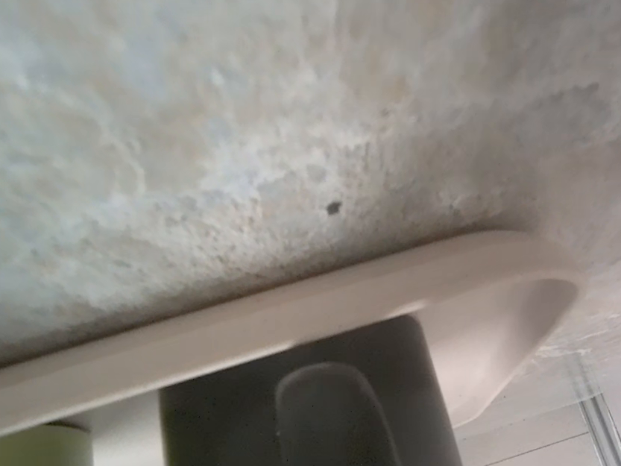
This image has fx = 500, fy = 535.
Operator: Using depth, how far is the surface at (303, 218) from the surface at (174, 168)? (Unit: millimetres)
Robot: 25
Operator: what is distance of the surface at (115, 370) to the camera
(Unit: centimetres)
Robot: 9.9
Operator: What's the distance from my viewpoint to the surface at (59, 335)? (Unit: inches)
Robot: 4.2
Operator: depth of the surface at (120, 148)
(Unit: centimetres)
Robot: 6.7
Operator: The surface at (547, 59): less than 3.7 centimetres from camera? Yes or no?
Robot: No.
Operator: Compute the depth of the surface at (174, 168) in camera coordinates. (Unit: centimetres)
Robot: 7.2
